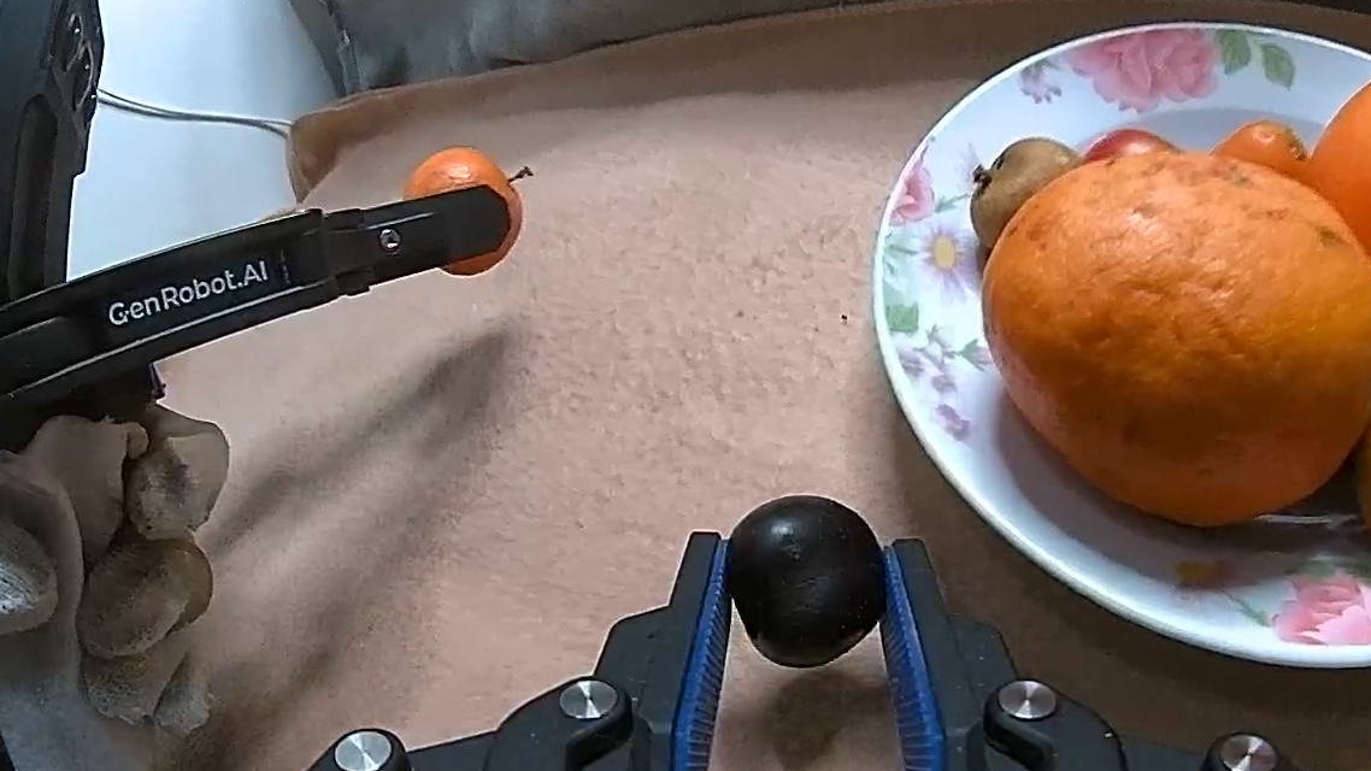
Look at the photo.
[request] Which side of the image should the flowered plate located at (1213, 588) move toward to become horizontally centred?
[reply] left
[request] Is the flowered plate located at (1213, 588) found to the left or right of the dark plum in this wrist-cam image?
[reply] right
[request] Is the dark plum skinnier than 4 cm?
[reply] Yes.
